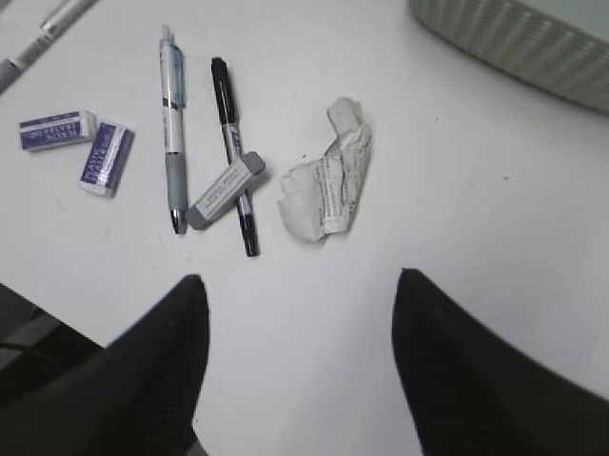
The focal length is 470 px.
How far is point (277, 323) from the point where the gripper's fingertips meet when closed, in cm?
18.2

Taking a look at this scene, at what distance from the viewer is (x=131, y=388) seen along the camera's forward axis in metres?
0.071

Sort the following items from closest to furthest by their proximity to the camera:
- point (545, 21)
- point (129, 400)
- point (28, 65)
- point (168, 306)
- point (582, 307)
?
1. point (129, 400)
2. point (168, 306)
3. point (545, 21)
4. point (582, 307)
5. point (28, 65)

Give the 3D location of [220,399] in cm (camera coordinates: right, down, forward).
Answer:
(-5.4, 11.9, 29.5)

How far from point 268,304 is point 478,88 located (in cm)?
19.5

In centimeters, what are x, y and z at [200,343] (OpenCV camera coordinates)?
(-2.6, 3.2, 11.3)

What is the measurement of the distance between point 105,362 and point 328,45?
0.281m

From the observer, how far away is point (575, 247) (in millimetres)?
290

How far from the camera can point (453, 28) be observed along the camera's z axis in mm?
285

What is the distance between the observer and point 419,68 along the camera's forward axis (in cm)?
31.2

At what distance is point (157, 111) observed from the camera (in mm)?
319

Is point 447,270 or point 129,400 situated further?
point 447,270

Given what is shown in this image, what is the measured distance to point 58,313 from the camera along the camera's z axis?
1.007ft

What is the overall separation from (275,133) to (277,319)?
12.2cm

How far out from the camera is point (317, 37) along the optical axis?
319mm

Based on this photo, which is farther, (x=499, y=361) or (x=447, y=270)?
(x=447, y=270)

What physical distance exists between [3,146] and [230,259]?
0.177m

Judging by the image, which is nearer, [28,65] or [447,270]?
[447,270]

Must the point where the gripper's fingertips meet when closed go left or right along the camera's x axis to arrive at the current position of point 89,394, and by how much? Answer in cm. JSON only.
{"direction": "left", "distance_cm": 3.0}

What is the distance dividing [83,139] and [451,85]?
0.246 meters

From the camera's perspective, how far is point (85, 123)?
31.0 centimetres

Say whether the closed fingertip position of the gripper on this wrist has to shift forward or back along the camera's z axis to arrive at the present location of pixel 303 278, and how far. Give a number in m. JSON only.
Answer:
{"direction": "forward", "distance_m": 0.177}

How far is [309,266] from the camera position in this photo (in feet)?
0.981

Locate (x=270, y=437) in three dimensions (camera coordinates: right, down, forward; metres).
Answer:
(-0.022, 0.140, 0.290)

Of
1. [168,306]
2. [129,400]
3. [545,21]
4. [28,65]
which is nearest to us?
[129,400]

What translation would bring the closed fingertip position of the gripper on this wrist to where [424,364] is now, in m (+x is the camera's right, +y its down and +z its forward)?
(0.026, 0.007, -0.024)

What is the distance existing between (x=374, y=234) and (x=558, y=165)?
4.85 inches
